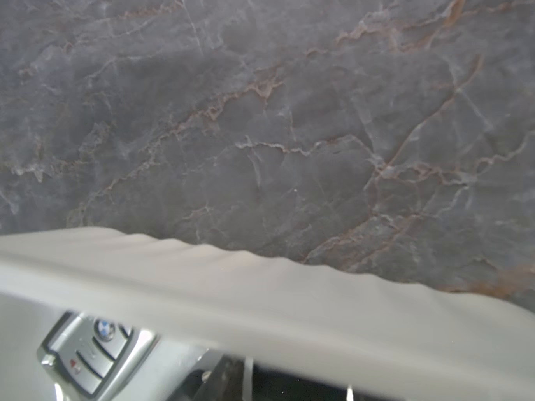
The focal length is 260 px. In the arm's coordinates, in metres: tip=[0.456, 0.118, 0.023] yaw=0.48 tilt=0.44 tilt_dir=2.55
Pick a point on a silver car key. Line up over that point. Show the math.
Silver car key: at (91, 353)
Where the gripper would land: (299, 348)
Error right in the picture ≈ -0.093 m
Error up in the picture ≈ -0.014 m
Picture right, in the arm's axes = (cos(yaw), sin(yaw)) = (cos(0.48), sin(0.48)) = (0.887, 0.462)
Picture up, in the arm's axes = (-sin(yaw), cos(yaw)) = (-0.462, 0.887)
Move = error right * picture right + error up * picture up = -0.093 * (0.887, 0.462) + (-0.014) * (-0.462, 0.887) = (-0.076, -0.055) m
New position = tip + move = (0.456, 0.118) + (-0.076, -0.055) = (0.380, 0.063) m
Length of the move = sqrt((-0.076)^2 + (-0.055)^2) = 0.094 m
Lined up already (within 0.02 m)? 0.094 >= 0.02, so no
